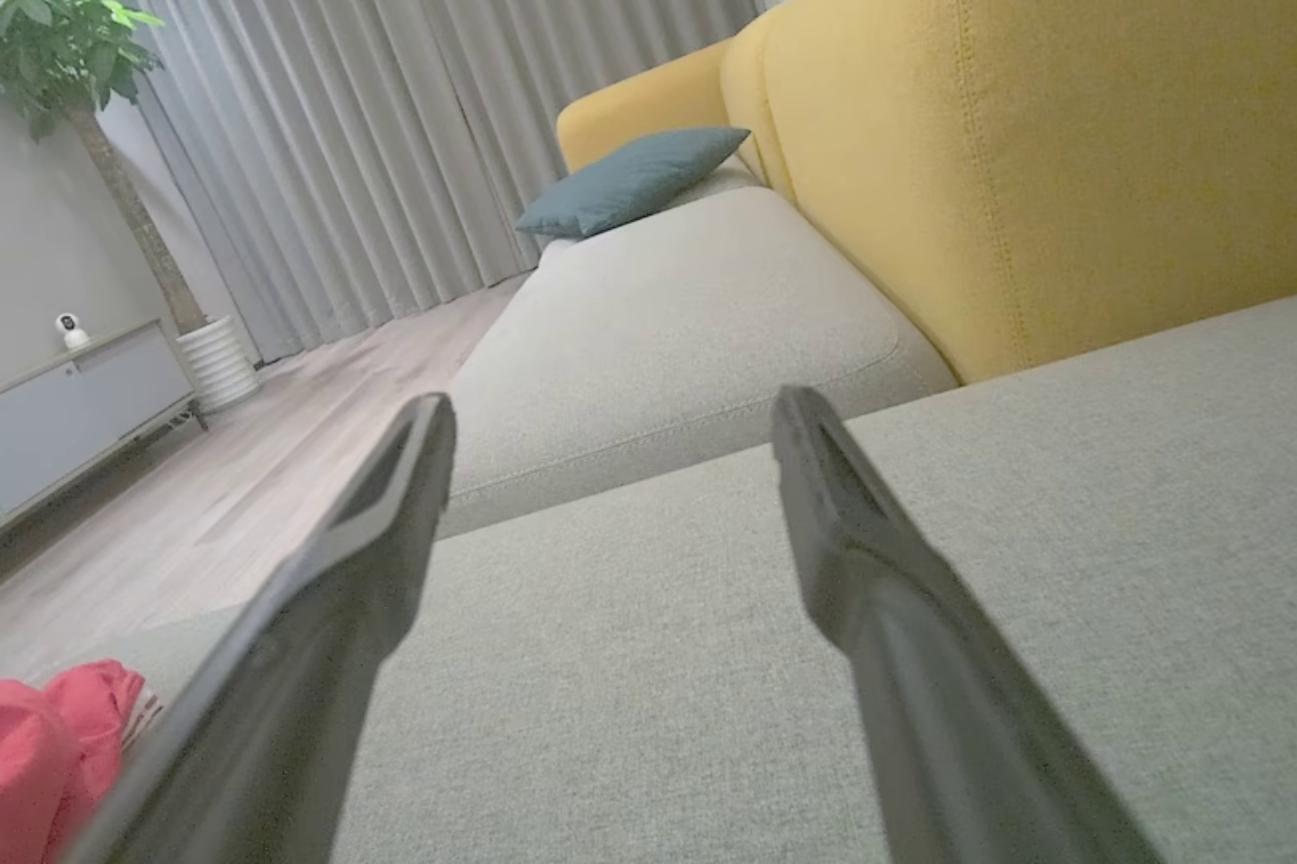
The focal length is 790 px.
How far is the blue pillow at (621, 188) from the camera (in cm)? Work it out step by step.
Physical size: about 51.5 cm
Endpoints: (538, 234), (731, 128)
Size in the image = sqrt((731 - 538)^2 + (234 - 128)^2) = 220 px
Depth = focal length * physical size / size in the image = 790 * 51.5 / 220 = 184.9 cm
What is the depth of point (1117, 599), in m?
0.267
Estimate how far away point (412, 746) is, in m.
0.327
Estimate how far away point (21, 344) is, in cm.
287.0
